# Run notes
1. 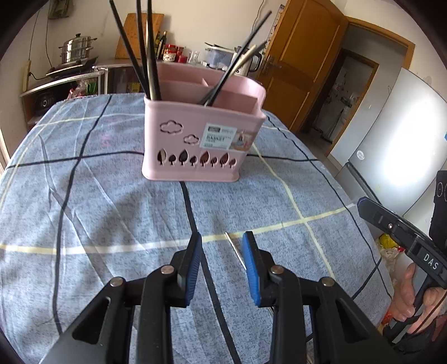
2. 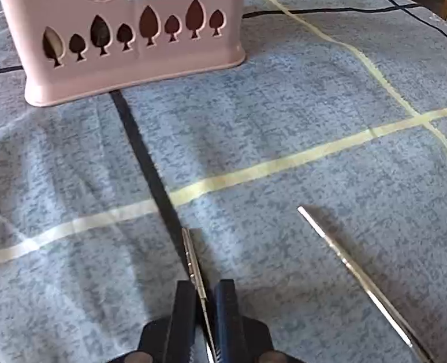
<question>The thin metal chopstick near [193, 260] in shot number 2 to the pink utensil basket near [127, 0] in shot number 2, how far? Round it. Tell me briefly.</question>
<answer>About 14 centimeters.</answer>
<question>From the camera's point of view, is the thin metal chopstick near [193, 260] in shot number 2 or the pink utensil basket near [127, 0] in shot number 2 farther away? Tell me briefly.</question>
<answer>The pink utensil basket is more distant.</answer>
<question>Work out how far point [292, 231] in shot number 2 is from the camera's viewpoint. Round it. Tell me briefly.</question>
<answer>Estimated at 14 centimeters.</answer>
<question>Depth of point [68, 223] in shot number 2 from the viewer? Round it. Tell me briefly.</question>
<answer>Depth: 14 centimeters.</answer>
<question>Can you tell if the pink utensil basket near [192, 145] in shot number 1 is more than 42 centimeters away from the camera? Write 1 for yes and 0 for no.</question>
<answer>0</answer>
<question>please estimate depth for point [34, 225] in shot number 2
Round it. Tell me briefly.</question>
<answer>Close to 14 centimeters.</answer>
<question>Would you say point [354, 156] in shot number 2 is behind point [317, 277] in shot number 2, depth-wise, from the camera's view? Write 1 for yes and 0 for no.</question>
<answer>1</answer>
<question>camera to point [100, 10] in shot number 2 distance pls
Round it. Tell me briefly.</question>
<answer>17 centimeters.</answer>
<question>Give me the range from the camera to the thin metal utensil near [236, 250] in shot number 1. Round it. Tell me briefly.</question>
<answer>Around 18 centimeters.</answer>
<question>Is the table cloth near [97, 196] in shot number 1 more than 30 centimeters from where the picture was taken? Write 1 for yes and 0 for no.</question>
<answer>0</answer>
